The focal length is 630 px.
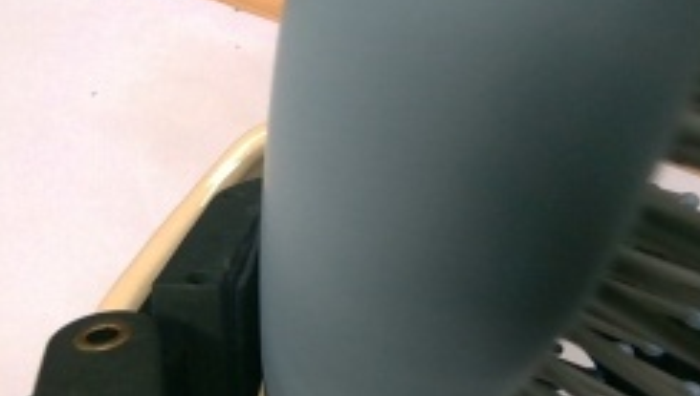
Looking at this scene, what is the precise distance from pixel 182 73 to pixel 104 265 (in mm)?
111

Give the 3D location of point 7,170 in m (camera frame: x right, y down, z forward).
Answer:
(-0.162, -0.013, 0.302)

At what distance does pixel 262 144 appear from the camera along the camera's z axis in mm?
155

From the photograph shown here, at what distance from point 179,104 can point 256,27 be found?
62 mm

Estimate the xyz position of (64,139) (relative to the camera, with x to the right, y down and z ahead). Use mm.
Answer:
(-138, -28, 309)

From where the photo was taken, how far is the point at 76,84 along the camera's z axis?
1.079 ft

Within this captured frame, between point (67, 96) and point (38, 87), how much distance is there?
19 millimetres

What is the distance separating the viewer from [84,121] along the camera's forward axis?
31.4 centimetres

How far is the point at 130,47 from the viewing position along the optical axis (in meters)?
0.34

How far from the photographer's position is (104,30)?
350mm

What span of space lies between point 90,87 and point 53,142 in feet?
0.12

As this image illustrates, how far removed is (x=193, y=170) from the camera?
29.0 cm

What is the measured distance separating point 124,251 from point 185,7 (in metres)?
0.15

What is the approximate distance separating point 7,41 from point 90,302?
182mm

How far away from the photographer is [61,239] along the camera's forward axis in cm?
27.7

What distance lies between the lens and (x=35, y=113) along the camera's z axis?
321mm

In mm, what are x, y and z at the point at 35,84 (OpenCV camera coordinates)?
(-164, -59, 332)

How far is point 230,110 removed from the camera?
307 millimetres
